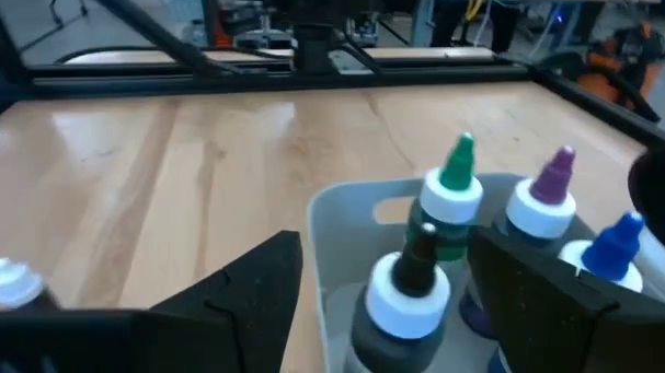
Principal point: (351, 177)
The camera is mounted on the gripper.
Suppose the fingertips of the gripper sit at the origin. Along the camera axes, x right, y down, z forward, where is the black-tipped bottle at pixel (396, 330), in meters?
=> (0.004, 0.033, 0.009)
